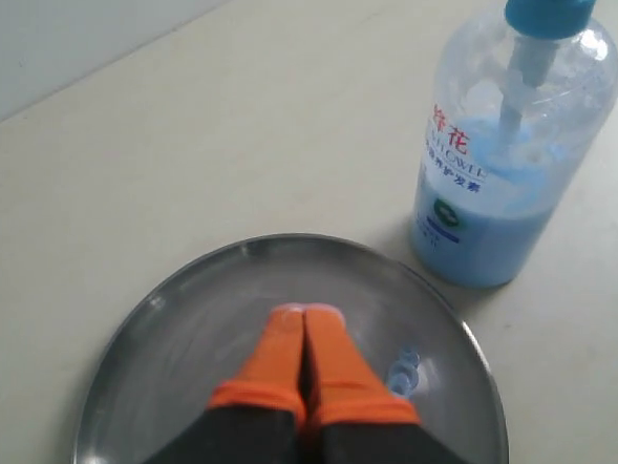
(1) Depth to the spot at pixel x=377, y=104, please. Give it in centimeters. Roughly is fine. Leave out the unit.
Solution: 48
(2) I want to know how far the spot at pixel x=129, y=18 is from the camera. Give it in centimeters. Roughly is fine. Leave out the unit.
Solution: 51
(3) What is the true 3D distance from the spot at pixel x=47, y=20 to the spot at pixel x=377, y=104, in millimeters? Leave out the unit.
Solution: 309
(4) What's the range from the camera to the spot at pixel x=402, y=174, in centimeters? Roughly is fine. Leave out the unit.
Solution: 43
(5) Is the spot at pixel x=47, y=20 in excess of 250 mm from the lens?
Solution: Yep.
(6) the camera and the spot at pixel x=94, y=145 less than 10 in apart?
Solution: Nope.
